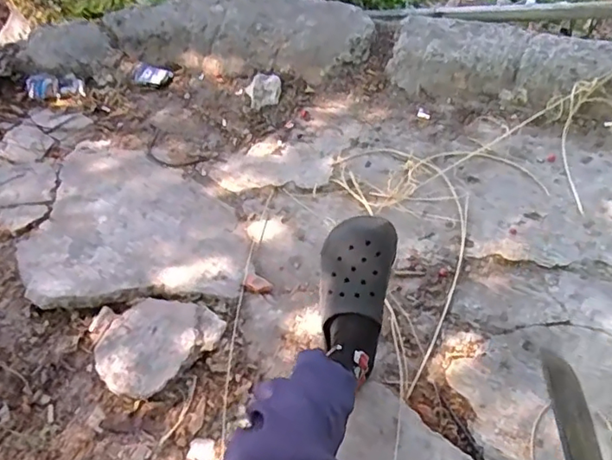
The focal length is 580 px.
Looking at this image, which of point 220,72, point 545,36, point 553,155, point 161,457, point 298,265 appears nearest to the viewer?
point 161,457

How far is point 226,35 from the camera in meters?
1.768

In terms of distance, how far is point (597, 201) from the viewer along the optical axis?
1225 millimetres

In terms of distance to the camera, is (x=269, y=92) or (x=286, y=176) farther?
(x=269, y=92)

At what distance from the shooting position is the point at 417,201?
1289 mm

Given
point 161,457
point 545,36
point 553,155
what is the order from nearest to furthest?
point 161,457, point 553,155, point 545,36

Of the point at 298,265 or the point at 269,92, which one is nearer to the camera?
the point at 298,265

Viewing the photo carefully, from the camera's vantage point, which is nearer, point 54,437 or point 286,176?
point 54,437

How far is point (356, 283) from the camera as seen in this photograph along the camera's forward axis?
91.7 cm

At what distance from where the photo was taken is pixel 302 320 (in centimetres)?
110.2

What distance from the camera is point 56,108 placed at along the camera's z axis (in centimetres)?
165.9

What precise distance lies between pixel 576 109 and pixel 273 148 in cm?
73.9

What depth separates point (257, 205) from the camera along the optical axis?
4.396 feet

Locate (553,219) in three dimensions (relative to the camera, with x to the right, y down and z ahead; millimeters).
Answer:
(518, -23, 1207)

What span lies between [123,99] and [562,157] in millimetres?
1221

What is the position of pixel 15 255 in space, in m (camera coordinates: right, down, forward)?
(-0.610, 0.054, 1.212)

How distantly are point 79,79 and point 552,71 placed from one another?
4.366 ft

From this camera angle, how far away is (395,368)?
0.995 metres

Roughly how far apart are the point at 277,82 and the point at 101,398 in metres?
0.962

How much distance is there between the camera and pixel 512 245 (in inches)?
46.43

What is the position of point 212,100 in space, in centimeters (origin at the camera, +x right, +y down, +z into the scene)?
(-27.0, -37.2, 166.0)

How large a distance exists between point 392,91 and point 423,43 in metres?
0.166

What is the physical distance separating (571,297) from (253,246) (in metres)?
0.637
